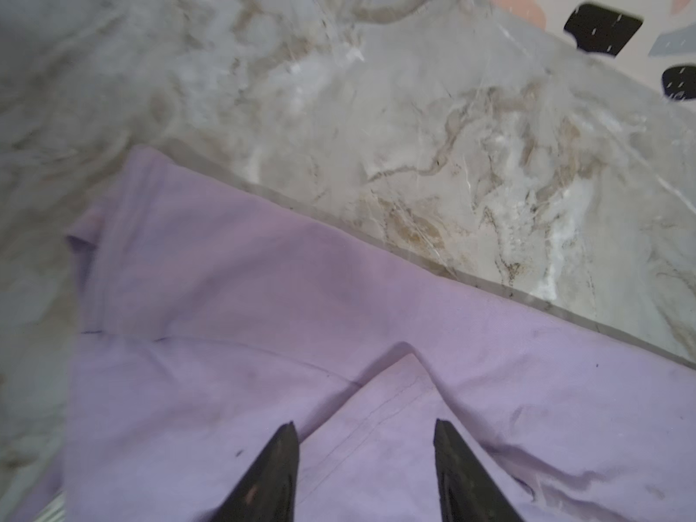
the surface at [45, 310] z distance from camera	145 mm.
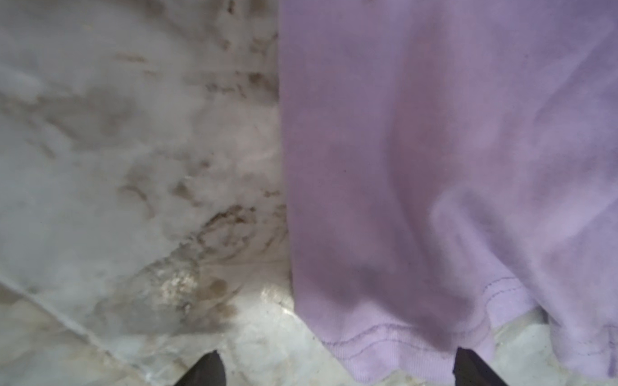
the surface at [1, 375] z distance from camera	107 mm.
